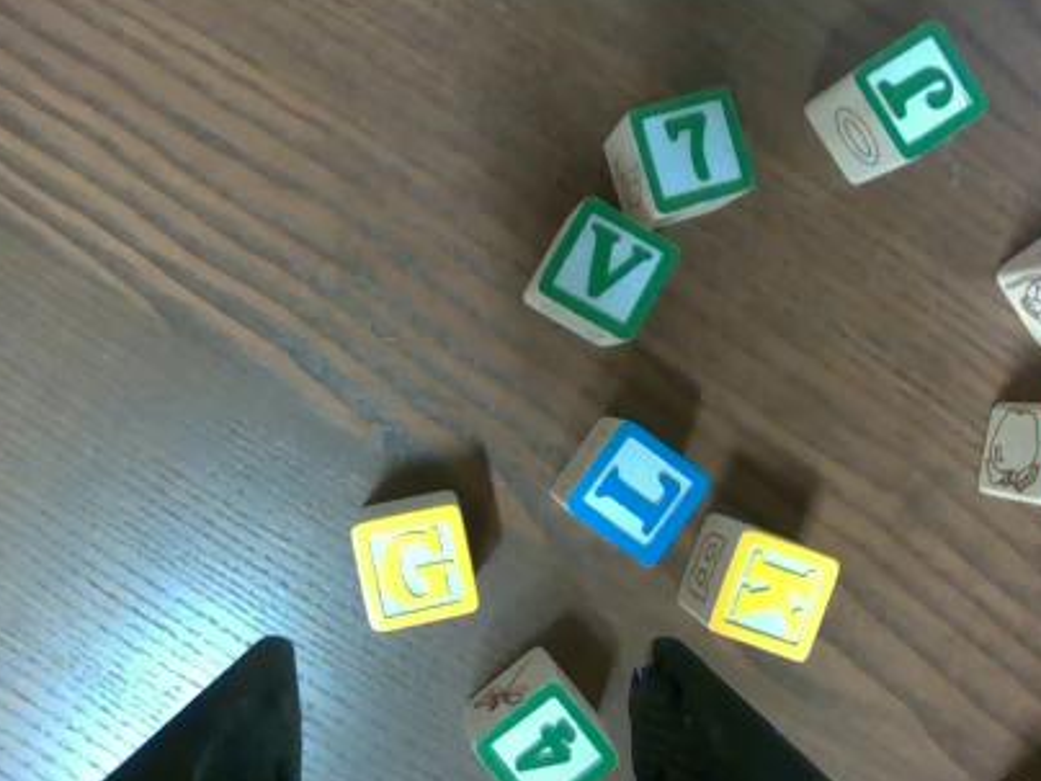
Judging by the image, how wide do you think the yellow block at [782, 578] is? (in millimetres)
29 mm.
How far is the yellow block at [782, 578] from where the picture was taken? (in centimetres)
23.1 cm.
